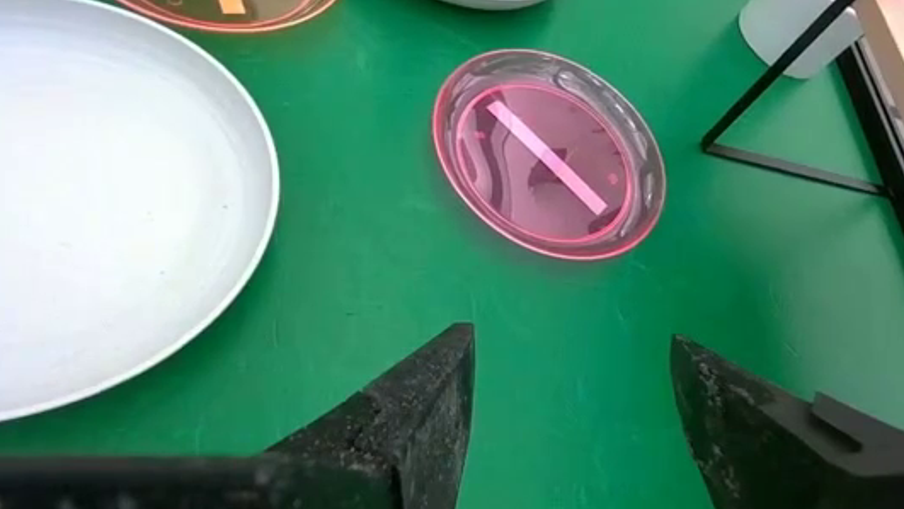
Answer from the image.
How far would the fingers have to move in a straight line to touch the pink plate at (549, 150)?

25.5 cm.

